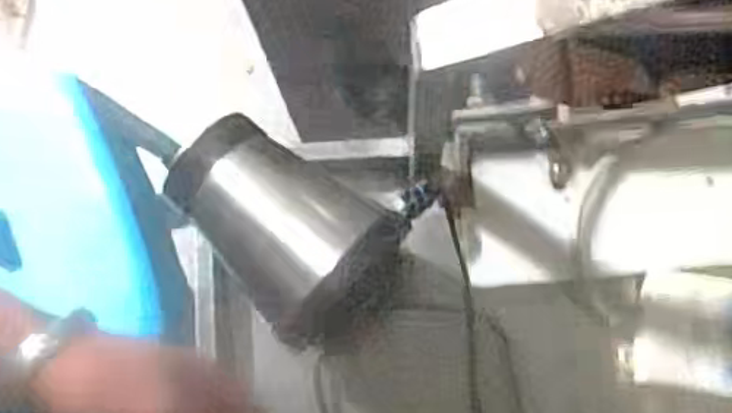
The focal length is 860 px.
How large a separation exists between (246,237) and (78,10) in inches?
41.77

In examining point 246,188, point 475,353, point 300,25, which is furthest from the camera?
point 300,25

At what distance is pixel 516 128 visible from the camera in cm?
56.3

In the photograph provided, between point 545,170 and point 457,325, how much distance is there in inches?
4.75

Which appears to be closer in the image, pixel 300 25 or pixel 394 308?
pixel 394 308

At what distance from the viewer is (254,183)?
0.504 meters

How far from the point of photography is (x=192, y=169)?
0.515 m

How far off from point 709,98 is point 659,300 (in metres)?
0.142

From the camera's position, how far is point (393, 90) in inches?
31.56

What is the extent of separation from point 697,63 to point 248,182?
0.311 m

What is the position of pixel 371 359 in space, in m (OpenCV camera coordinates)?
(0.004, 0.098, 0.555)

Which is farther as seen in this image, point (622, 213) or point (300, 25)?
point (300, 25)

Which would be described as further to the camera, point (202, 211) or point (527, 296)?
point (527, 296)

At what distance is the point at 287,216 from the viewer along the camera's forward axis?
0.499 metres

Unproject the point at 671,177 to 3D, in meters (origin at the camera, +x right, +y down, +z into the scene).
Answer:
(0.210, -0.019, 0.575)

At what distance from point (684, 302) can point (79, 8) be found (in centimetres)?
117.0

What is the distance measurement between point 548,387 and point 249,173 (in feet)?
0.774

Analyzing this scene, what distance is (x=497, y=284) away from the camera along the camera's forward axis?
567 mm

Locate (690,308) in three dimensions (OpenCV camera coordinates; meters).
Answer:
(0.215, 0.067, 0.555)

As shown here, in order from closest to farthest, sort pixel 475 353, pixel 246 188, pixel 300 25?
pixel 246 188, pixel 475 353, pixel 300 25

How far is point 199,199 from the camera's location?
1.679ft

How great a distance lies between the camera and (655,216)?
572 millimetres

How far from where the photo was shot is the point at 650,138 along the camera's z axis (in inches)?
22.70
